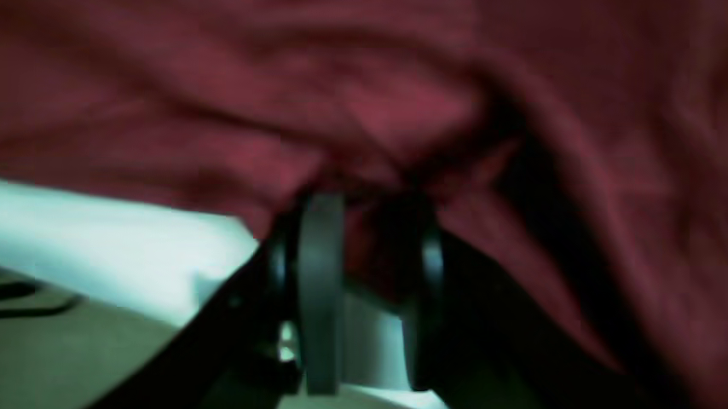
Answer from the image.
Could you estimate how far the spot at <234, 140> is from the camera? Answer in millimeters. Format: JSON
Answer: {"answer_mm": 118}
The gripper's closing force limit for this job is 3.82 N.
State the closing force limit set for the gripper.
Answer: The closing force limit is 3.82 N.
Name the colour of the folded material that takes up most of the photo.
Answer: It is dark red, close to maroon.
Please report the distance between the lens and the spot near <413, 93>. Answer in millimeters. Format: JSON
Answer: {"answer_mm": 112}
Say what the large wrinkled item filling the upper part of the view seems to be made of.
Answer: It seems to be made of soft fabric.
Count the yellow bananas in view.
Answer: There are none in view.
